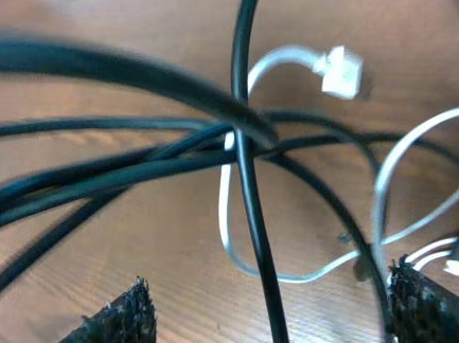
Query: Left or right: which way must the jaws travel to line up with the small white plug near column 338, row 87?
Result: right
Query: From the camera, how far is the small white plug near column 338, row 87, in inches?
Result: around 11.6 inches
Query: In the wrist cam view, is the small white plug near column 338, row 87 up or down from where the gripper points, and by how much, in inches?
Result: up: 1.0 inches
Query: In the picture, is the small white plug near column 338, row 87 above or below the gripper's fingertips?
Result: above
